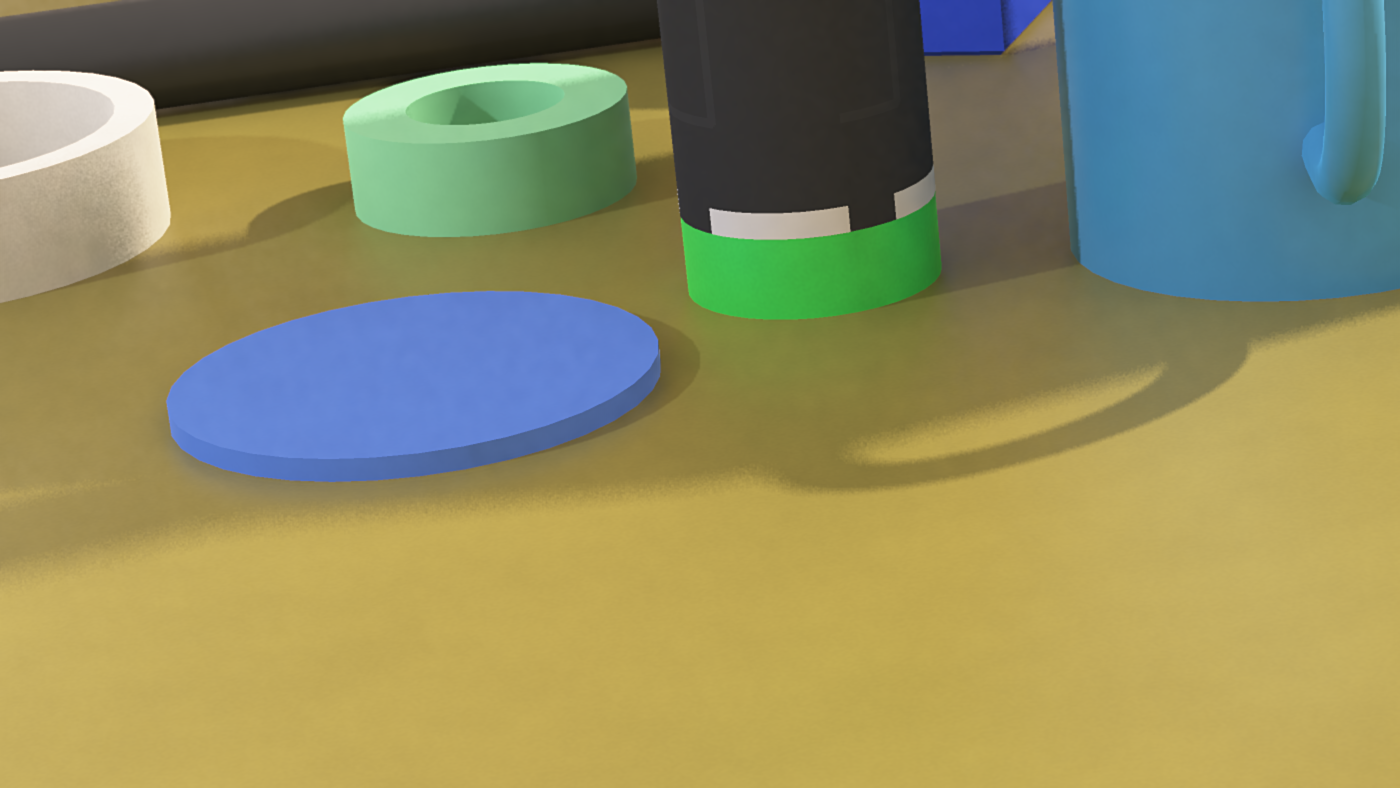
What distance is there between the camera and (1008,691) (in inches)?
22.02

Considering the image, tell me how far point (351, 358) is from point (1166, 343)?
5.61 inches

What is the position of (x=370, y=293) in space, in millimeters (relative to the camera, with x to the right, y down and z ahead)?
(-62, -19, 762)

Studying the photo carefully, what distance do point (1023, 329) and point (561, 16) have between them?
22.9 cm

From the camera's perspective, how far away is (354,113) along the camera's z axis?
813 mm

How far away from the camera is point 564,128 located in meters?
0.788

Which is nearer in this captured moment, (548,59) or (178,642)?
(178,642)

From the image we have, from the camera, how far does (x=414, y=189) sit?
31.13 inches

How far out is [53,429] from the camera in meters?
0.706

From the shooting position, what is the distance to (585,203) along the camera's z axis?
2.610ft

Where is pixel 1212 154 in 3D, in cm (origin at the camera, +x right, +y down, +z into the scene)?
(8.8, -4.1, 69.9)

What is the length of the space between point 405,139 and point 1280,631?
0.898 ft

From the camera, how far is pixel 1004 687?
1.840 feet

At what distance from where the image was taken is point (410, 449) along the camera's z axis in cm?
66.5

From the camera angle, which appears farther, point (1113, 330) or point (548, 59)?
point (548, 59)

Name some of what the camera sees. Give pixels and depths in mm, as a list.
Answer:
- coaster [414, 386]: 696 mm

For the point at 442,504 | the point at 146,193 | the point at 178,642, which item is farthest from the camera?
the point at 146,193

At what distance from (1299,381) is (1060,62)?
9.1 cm
